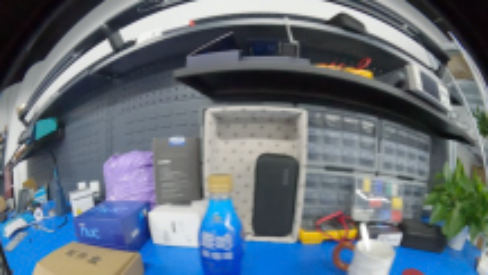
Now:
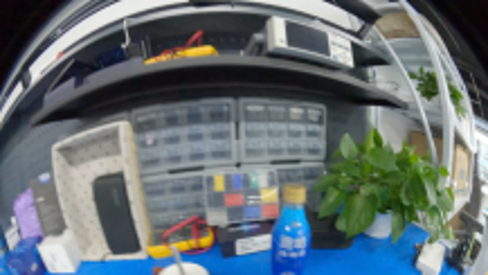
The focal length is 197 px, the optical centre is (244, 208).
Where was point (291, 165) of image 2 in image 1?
[408, 181]
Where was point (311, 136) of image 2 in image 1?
[421, 160]
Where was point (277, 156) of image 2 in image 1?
[401, 172]
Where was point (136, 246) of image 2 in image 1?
[287, 230]
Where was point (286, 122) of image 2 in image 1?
[407, 146]
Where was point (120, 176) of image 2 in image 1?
[292, 159]
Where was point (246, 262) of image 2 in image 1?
hidden
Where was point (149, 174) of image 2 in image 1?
[307, 166]
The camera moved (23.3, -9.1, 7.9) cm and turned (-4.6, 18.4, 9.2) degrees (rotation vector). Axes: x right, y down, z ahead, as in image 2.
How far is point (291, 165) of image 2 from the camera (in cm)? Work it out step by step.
In image 1: (408, 181)
Lens distortion: too large to triangulate
Depth by eye ≈ 56.8 cm
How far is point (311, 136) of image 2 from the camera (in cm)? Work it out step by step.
In image 1: (421, 160)
Lens distortion: too large to triangulate
Depth by eye ≈ 54.8 cm
